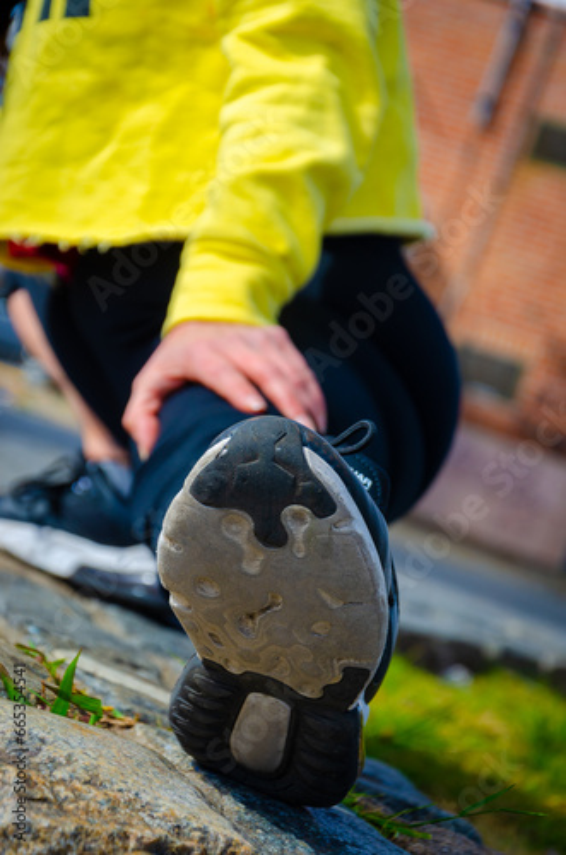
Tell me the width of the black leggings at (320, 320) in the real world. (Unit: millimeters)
359
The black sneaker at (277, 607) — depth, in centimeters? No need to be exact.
85
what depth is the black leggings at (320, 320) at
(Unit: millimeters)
1158
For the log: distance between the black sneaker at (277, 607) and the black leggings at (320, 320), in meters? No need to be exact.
0.38
